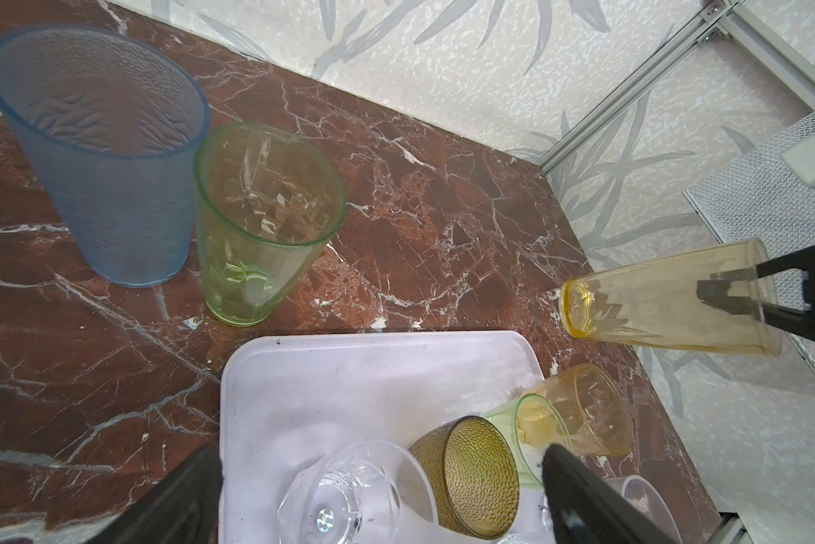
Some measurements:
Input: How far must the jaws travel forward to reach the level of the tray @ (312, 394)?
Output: ~14.3 cm.
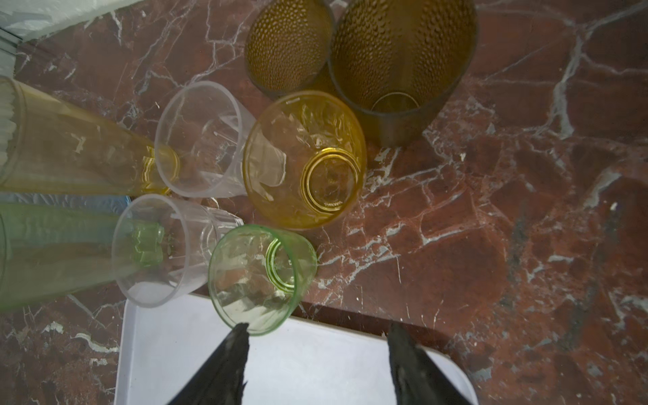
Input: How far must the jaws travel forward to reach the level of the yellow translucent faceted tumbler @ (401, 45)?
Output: ~14.1 cm.
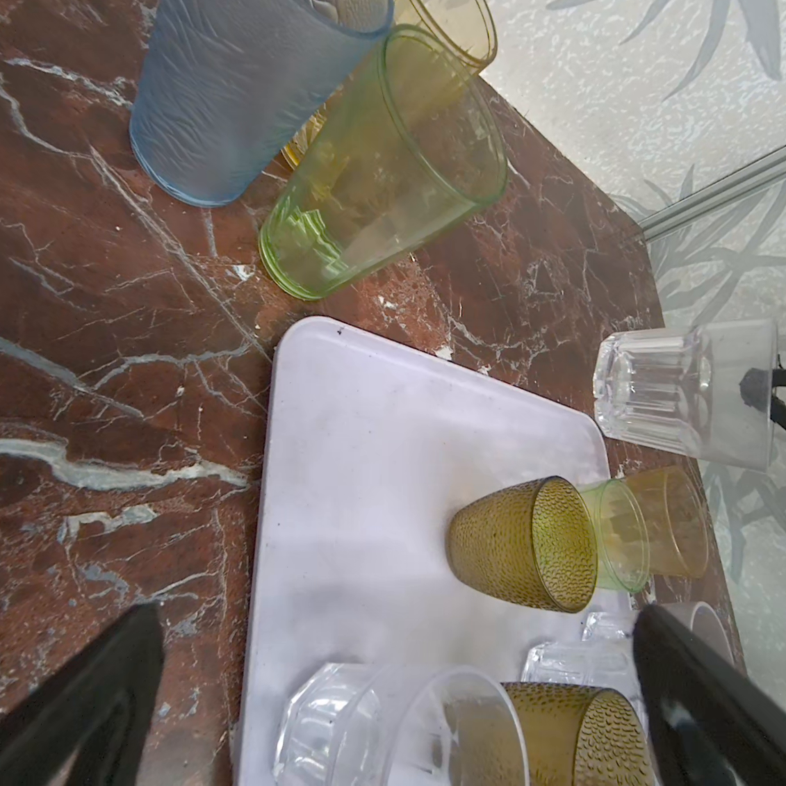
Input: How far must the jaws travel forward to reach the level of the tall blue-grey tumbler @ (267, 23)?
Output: ~14.4 cm.
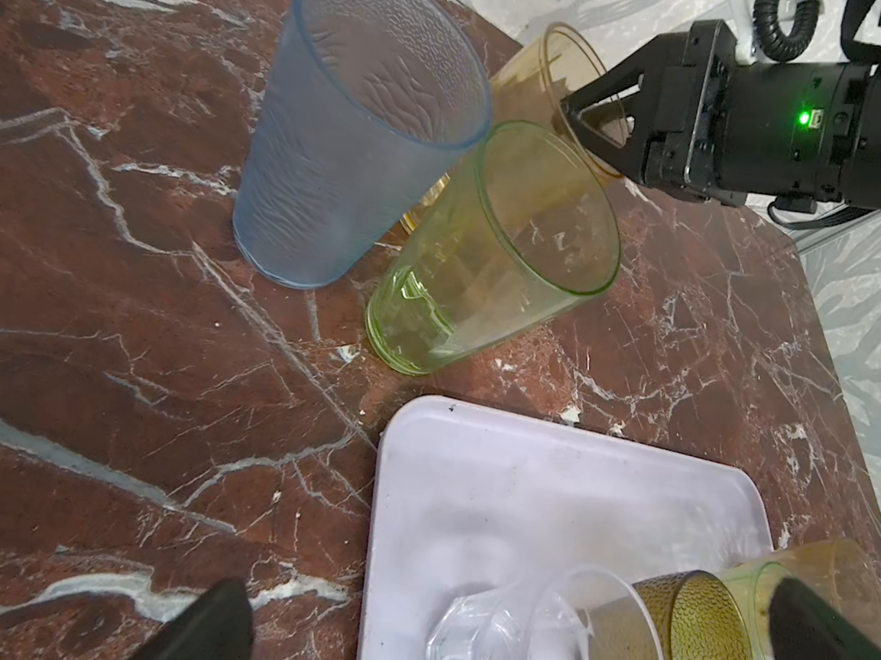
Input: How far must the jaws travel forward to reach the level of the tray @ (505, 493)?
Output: ~17.8 cm.
